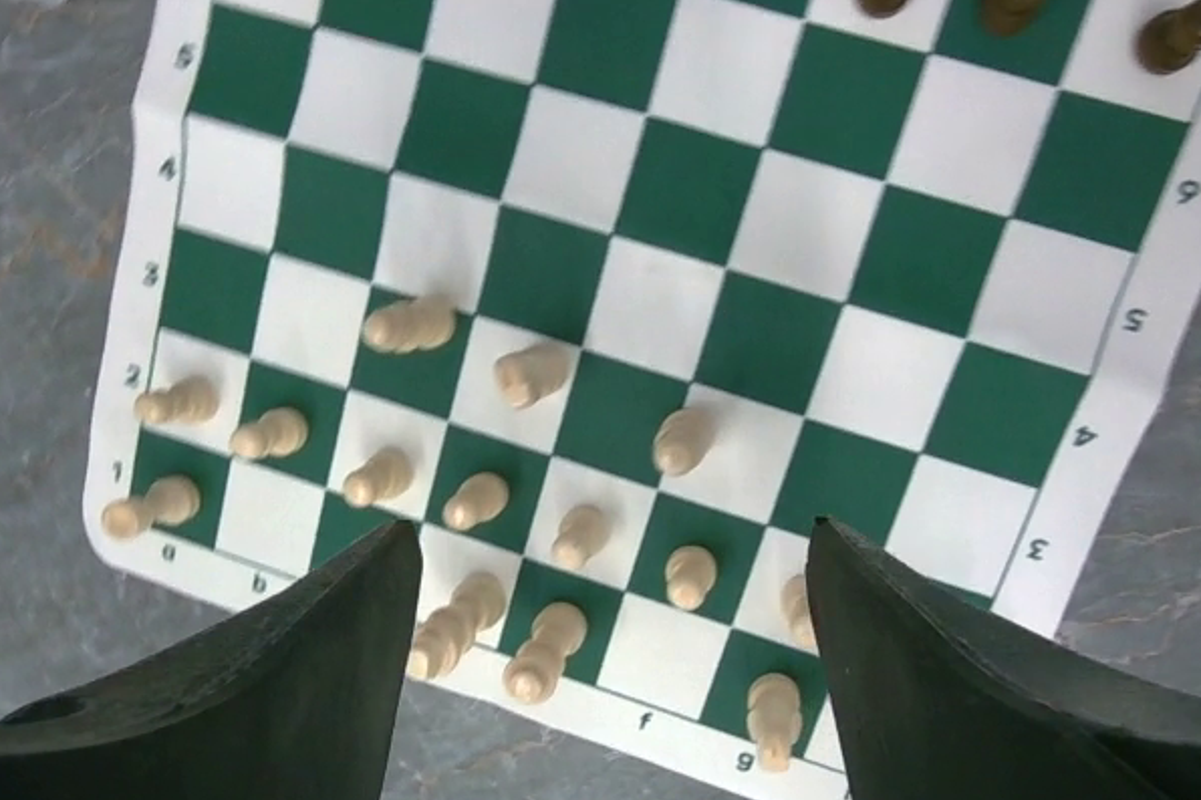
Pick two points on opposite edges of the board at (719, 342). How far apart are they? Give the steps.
Real span ≈ 33.7 cm
Opposite edges: (122, 260), (1156, 402)
Apparent span = √((1156 − 122)² + (402 − 260)²) = 1044 px
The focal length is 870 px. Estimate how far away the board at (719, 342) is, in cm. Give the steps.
Depth = focal length × real span / apparent span = 870 × 33.7 / 1044 = 28.1 cm
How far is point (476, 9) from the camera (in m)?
0.26
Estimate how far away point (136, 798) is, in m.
0.06
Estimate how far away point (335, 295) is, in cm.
29.0
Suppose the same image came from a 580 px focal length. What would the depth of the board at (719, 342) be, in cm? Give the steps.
Depth = focal length × real span / apparent span = 580 × 33.7 / 1044 = 18.7 cm
